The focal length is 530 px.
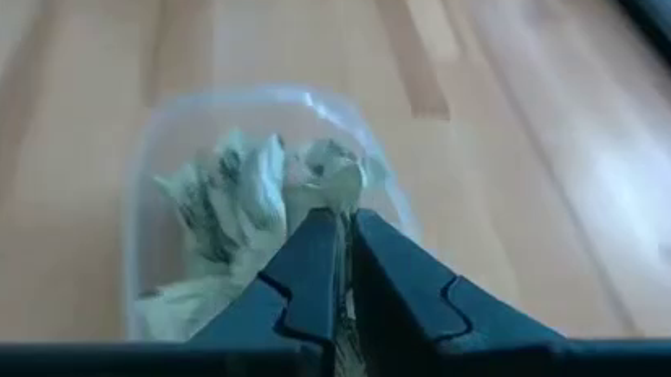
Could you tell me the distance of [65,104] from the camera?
0.250m

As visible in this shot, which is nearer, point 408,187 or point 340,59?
point 408,187

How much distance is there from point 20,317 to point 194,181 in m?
0.079

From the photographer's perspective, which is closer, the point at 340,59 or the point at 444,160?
the point at 444,160

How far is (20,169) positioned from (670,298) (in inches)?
11.97

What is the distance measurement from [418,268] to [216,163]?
0.140 meters

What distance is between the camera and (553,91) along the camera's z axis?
343mm

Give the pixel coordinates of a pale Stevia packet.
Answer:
[351,363]

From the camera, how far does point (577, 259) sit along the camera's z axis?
0.863 ft

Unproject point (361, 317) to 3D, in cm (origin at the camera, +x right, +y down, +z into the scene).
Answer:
(0.4, 2.2, 9.2)

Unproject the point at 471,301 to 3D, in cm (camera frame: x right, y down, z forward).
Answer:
(1.7, 1.4, 6.9)

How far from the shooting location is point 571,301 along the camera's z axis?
0.247 meters

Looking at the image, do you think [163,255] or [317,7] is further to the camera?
[317,7]

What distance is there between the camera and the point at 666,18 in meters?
0.402

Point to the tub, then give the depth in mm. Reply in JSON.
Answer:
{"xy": [251, 207], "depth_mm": 182}

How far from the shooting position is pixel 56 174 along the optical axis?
0.740ft

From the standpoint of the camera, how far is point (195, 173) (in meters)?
0.202

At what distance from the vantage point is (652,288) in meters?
0.262

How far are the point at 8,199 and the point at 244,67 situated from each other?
13.8 cm
